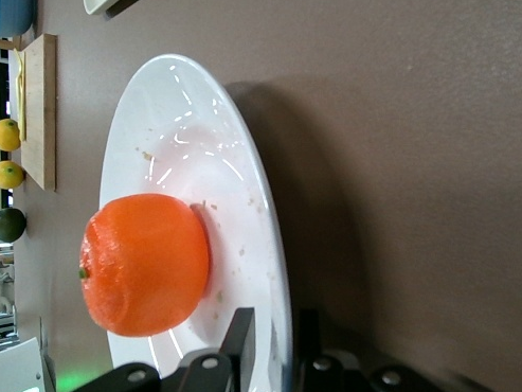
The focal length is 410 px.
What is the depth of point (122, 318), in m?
0.195
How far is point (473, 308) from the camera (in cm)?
11.6
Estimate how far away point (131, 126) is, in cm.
24.9
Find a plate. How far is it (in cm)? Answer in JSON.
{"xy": [180, 143], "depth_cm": 23.6}
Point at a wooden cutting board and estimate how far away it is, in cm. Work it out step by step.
Pixel: (39, 154)
Endpoints: (37, 182), (38, 37)
Span in pixels = √((38 − 37)² + (182 − 37)²) = 145 px
Physical span ≈ 23.8 cm
Depth = focal length × physical span / span in pixels = 410 × 23.8 / 145 = 67.3 cm
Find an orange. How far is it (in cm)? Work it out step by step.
Pixel: (145, 252)
Endpoints: (139, 194), (149, 335)
Span in pixels = √((149 − 139)² + (335 − 194)²) = 141 px
Physical span ≈ 7.3 cm
Depth = focal length × physical span / span in pixels = 410 × 7.3 / 141 = 21.2 cm
